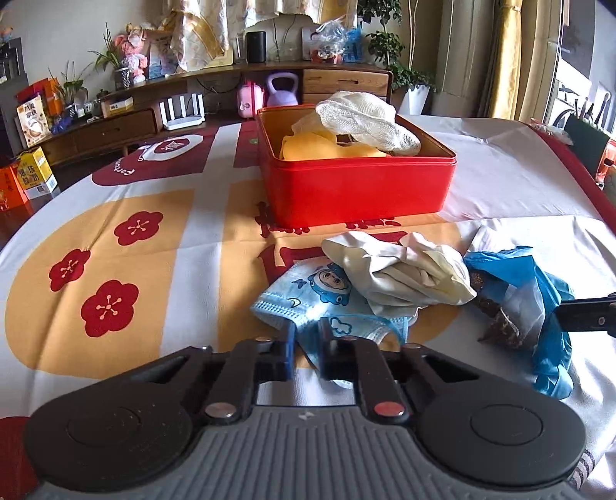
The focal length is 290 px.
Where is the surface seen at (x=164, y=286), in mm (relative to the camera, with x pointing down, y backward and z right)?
(23, -193, -103)

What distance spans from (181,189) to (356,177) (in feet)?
0.637

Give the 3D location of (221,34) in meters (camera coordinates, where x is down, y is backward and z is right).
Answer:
(-1.226, -1.197, -0.459)

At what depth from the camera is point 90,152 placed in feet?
4.252

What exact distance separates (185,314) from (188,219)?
11.1 cm

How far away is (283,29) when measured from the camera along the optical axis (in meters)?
1.345

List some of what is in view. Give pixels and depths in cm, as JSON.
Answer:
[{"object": "kettlebell", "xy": [283, 90], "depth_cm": 139.3}, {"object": "light-blue cartoon face mask", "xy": [308, 292], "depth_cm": 15.7}, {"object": "red box", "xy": [357, 192], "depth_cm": 23.2}, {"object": "sideboard", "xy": [115, 130], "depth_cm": 125.8}, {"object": "white knitted cloth", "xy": [366, 119], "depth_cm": 24.2}, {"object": "yellow cloth", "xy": [308, 148], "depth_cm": 27.0}]

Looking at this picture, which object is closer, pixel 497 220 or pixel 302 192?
pixel 302 192

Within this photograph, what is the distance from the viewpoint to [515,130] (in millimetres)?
441

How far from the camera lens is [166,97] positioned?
1.341m

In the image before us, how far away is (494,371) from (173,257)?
0.807 ft

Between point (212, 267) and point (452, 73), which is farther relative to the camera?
point (452, 73)

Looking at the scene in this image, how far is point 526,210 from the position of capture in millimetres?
286

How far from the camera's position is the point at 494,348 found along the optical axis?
0.505 feet

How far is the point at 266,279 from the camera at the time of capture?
199 mm

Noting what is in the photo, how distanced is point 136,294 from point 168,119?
1.648m

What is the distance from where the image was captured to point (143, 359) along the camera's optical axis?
150 mm

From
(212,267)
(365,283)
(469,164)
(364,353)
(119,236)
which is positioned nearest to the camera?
(364,353)
